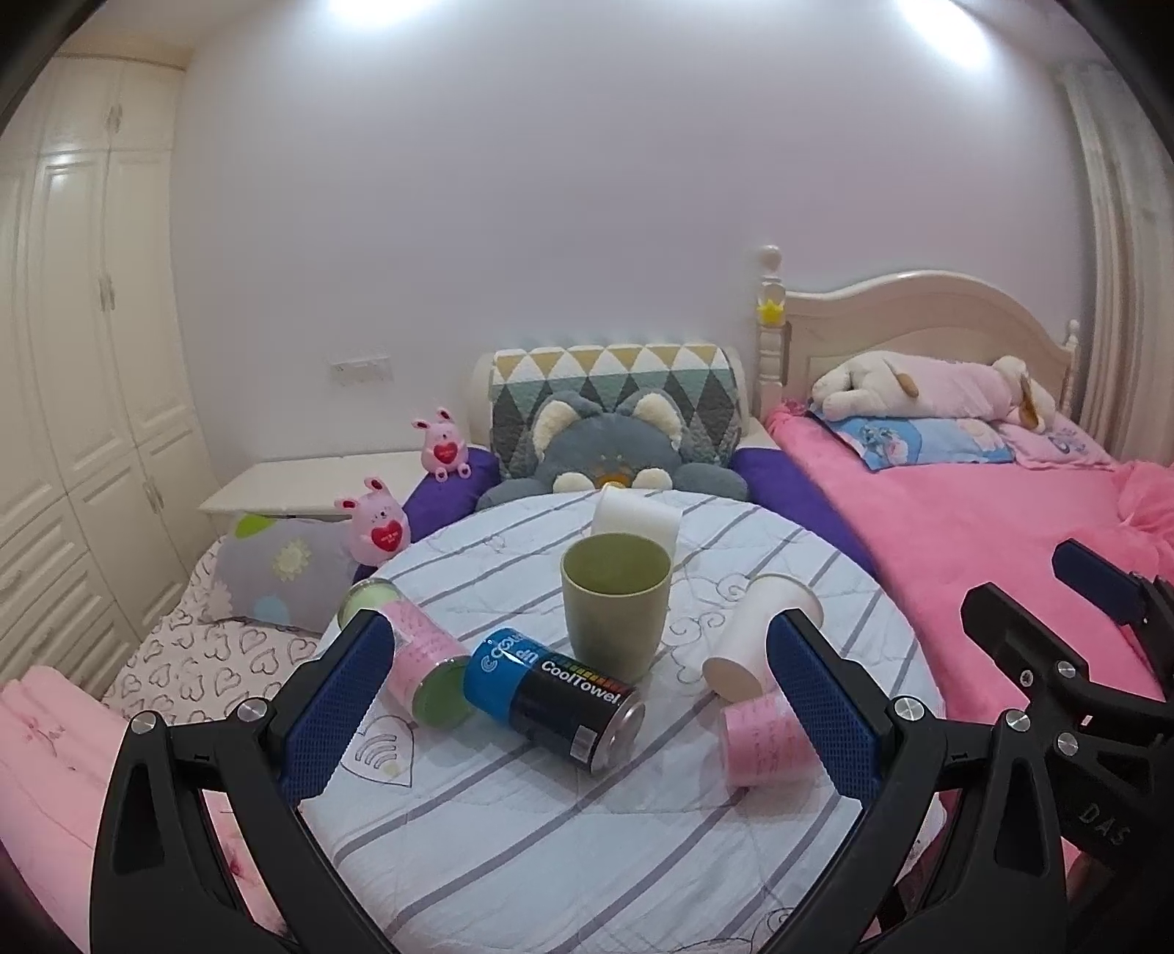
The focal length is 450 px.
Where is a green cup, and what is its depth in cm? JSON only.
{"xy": [617, 577], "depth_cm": 34.4}
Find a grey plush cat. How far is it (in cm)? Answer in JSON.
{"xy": [585, 448], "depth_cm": 104.6}
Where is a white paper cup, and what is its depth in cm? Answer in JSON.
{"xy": [735, 671], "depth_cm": 27.7}
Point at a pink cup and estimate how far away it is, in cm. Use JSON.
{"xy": [764, 740], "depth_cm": 21.3}
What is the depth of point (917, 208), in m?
0.970
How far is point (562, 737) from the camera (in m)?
0.241
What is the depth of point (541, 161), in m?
1.035
